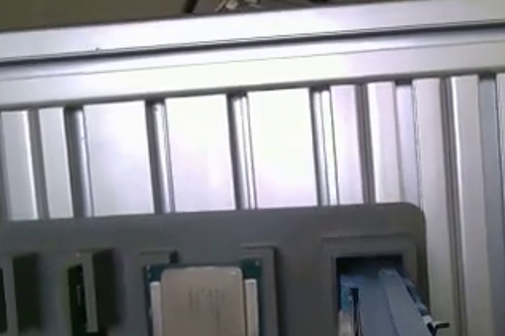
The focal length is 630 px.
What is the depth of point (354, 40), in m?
0.296
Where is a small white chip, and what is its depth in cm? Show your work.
Position in the image: (201, 316)
Edge pixels: (155, 312), (246, 312)
Size in pixels = 246 - 155 = 91 px
Real size ≈ 4.1 cm
Depth = focal length · real size / size in pixels = 630 · 4.1 / 91 = 28.4 cm
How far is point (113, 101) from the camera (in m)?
0.298
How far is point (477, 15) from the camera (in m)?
0.294
